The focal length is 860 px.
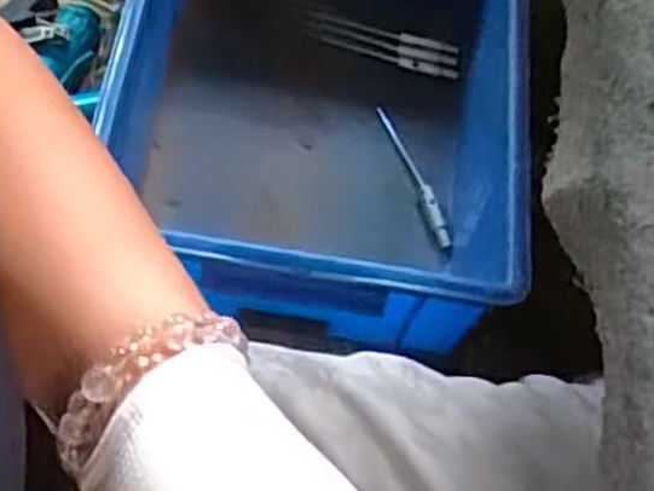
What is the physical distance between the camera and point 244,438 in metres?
0.229

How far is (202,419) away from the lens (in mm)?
230

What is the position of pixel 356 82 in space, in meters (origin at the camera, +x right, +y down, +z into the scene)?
(0.024, -0.135, 0.721)

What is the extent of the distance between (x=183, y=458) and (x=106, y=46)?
542mm

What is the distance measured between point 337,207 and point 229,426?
435 millimetres

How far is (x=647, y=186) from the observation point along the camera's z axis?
307 mm

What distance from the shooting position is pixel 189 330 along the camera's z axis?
24.6 centimetres

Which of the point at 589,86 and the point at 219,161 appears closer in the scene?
the point at 589,86

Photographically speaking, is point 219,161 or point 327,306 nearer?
point 327,306

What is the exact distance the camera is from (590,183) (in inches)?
13.03

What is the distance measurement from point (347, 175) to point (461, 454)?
11.79 inches

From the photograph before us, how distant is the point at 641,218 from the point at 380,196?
0.360 m

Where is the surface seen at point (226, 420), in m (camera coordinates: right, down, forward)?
(-0.027, 0.047, 0.231)

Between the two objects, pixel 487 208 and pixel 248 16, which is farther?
pixel 248 16

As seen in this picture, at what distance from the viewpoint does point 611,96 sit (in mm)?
343

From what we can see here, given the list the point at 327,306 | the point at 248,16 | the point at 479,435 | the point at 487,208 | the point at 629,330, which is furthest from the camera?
the point at 248,16

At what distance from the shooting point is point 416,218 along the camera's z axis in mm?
650

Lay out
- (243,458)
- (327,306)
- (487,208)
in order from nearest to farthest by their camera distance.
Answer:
(243,458), (327,306), (487,208)

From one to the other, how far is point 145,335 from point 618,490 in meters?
0.164

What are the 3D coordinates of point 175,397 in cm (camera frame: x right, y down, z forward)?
(-4.1, 4.1, 23.3)

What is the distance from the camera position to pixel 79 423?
24.8cm

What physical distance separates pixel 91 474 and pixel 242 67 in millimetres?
518

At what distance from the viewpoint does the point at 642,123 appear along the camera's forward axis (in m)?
0.323
